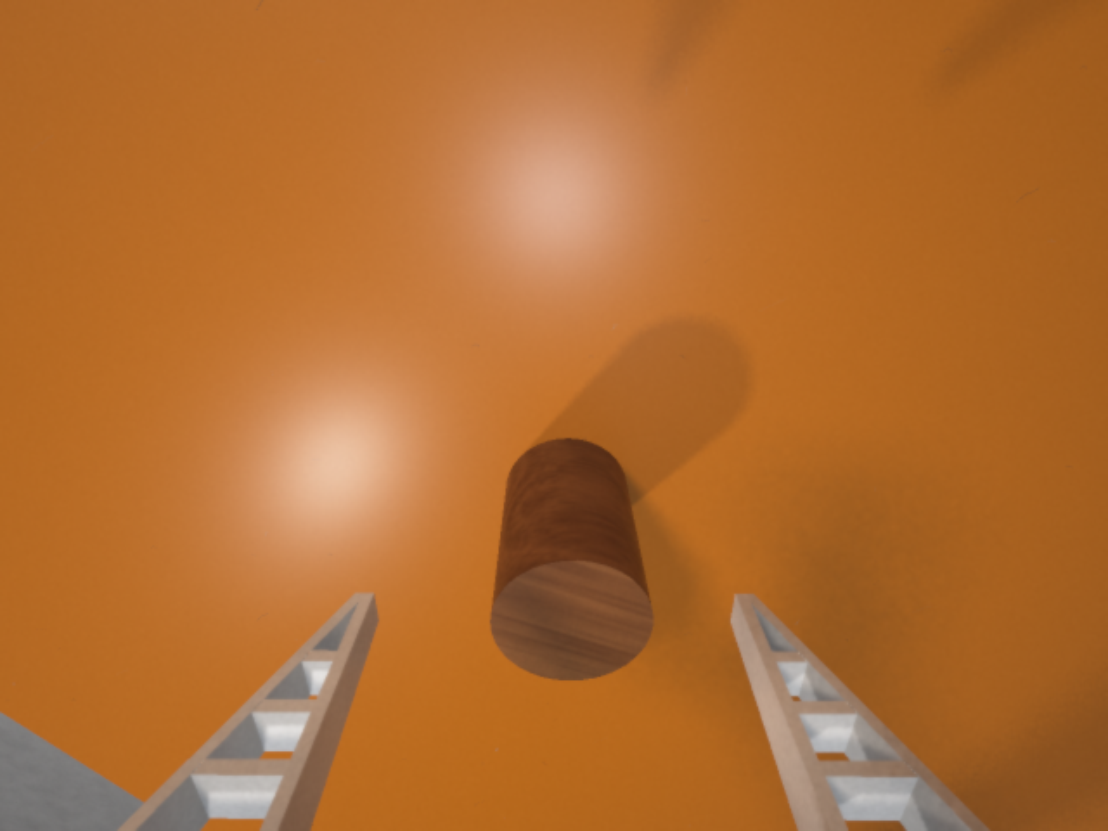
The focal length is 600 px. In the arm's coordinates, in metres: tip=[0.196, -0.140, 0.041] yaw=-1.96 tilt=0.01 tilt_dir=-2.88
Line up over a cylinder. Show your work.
Cylinder: pixel (570, 565)
Spot straight below the gripper: (552, 368)
Gap right in the picture ~ 0.005 m
Gap up in the picture ~ -0.030 m
Picture right, in the arm's axes = (cos(yaw), sin(yaw)) = (cos(-1.96), sin(-1.96)) = (-0.379, -0.925)
Picture up, in the arm's axes = (-sin(yaw), cos(yaw)) = (0.925, -0.379)
Move = gap right * picture right + gap up * picture up = 0.005 * (-0.379, -0.925) + (-0.030) * (0.925, -0.379) = (-0.030, 0.007) m
Goal = tip + move = (0.196, -0.140) + (-0.030, 0.007) = (0.166, -0.133) m
Length of the move = sqrt((-0.030)**2 + 0.007**2) = 0.031 m
Lined up already (within 0.02 m)? 0.031 >= 0.02, so no
